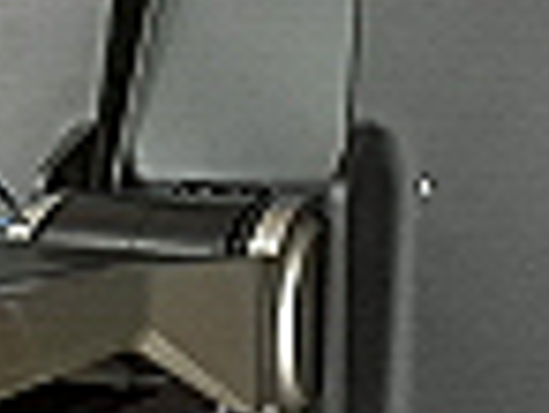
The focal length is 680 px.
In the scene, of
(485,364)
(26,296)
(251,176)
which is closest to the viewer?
(26,296)

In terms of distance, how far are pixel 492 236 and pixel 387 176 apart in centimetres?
6.9

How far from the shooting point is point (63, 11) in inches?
20.56

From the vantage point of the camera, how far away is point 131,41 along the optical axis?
51.9 centimetres

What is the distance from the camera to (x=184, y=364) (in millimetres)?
291

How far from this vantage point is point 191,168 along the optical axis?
493mm

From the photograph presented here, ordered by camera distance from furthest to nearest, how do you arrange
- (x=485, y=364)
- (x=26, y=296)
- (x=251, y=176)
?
1. (x=251, y=176)
2. (x=485, y=364)
3. (x=26, y=296)

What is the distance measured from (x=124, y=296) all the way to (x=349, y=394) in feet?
0.55

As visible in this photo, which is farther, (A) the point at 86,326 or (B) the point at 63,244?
(B) the point at 63,244

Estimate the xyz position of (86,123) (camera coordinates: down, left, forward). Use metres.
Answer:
(-0.061, 0.135, 0.500)

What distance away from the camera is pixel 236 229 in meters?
0.35

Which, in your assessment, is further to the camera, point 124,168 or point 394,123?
point 124,168

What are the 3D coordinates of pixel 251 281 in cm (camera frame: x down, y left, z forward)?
(3.5, 1.0, 32.2)

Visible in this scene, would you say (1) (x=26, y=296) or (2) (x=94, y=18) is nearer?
(1) (x=26, y=296)

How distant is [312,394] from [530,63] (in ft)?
0.73

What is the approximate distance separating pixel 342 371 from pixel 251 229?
0.303 feet

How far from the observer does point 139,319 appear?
0.867 feet

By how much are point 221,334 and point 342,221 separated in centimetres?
9.8

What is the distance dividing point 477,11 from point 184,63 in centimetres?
22.2

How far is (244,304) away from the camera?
31.9 cm

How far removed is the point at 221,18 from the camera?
19.87 inches

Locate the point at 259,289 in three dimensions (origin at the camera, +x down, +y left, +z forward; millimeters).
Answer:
(39, 7, 328)

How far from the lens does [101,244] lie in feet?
1.19
